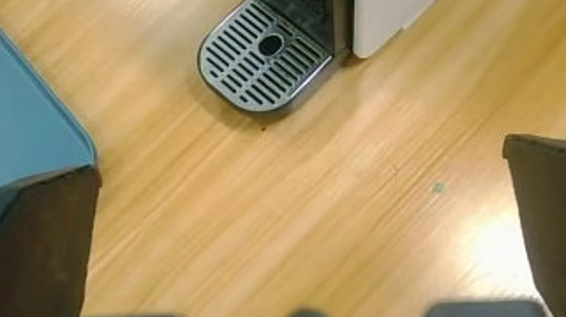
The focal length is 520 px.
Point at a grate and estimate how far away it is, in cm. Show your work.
Position in the image: (260, 60)
Edges: (226, 97), (292, 24)
Span in the image = √((292 − 226)² + (97 − 24)²) = 98 px
Physical span ≈ 7.3 cm
Depth = focal length × physical span / span in the image = 520 × 7.3 / 98 = 38.7 cm
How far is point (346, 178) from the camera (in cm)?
37.2
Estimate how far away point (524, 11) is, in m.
0.399
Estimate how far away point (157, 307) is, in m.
0.356
